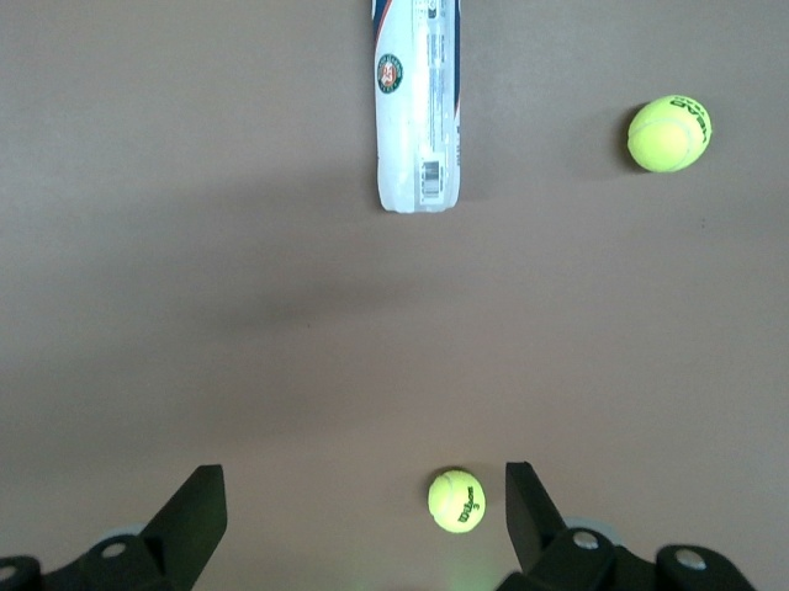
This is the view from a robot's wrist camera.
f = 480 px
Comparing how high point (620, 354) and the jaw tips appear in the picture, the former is higher.
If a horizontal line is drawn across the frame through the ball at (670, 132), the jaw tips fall below it.
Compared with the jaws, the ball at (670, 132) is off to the right.
